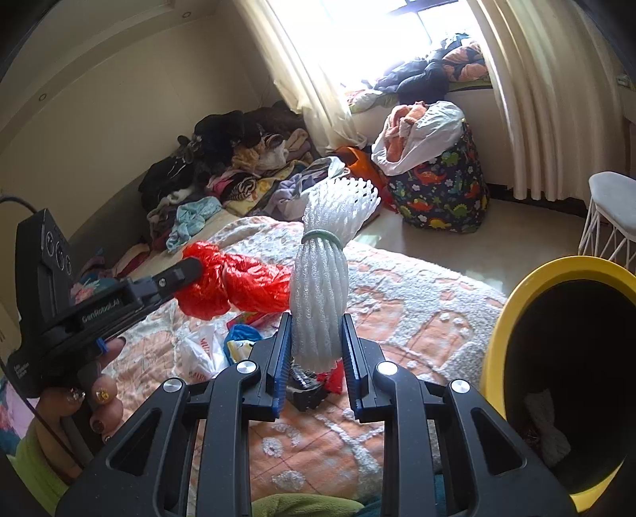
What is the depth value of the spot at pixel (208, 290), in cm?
17.3 cm

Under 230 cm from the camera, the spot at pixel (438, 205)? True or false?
true

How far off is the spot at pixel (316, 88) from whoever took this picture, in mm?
1348 mm

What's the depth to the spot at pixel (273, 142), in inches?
61.9 in

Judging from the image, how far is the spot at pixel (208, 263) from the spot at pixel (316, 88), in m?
1.649 m

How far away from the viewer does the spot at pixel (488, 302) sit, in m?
0.242 m

